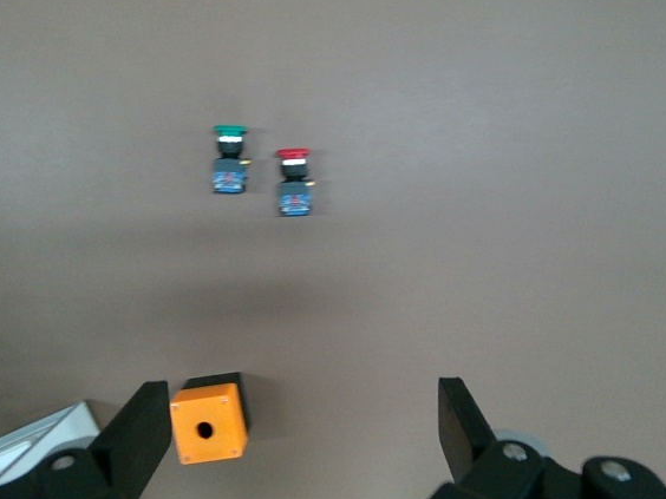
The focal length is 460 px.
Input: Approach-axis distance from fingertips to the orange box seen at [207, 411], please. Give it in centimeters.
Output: Around 34.2 cm.
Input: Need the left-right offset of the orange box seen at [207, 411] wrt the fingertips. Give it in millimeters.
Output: 133 mm left.
